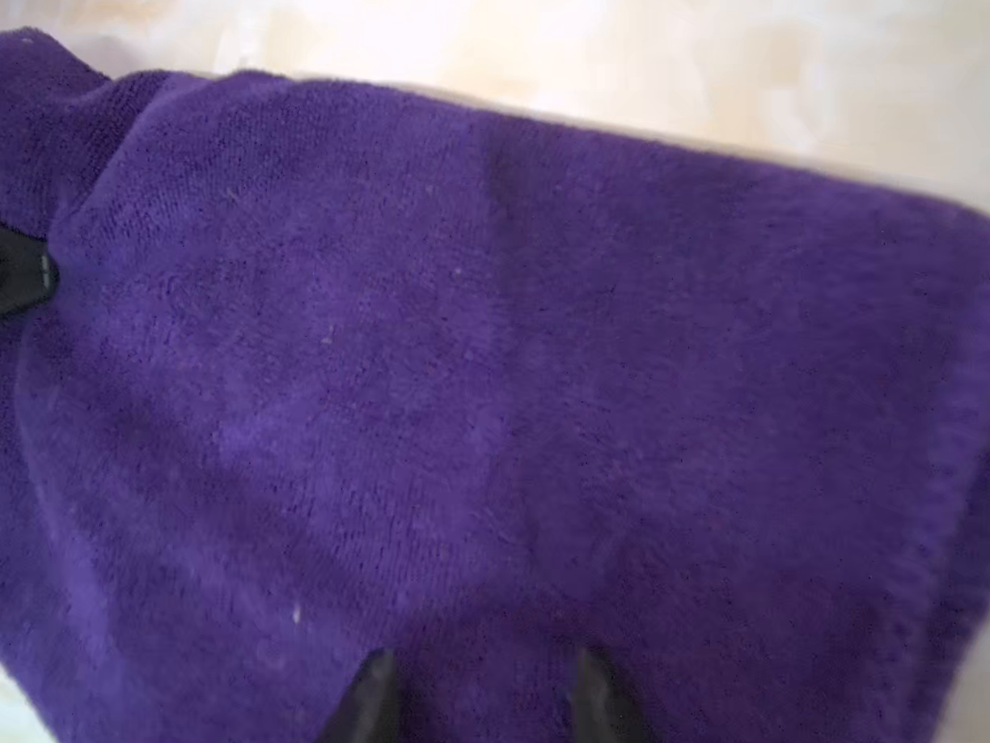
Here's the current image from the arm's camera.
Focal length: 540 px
left/right + up/down from the gripper's centerline to the purple towel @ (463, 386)
Roughly is fine.
Approximately 0 cm left and 4 cm up.

Along the tool's pointing axis, how far past the tip is the purple towel? Roughly is fine.
Approximately 3 cm.

